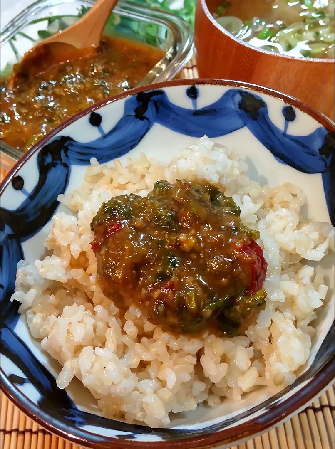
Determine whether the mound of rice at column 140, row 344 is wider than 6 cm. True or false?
true
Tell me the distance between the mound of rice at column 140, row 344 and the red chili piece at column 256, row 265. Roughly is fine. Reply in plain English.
As the crow flies, the mound of rice at column 140, row 344 to the red chili piece at column 256, row 265 is 5 cm.
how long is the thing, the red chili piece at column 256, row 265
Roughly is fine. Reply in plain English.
Lengthwise, the red chili piece at column 256, row 265 comes in at around 2 cm.
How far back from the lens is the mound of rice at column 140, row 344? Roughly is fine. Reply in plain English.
The camera is separated from the mound of rice at column 140, row 344 by 23 cm.
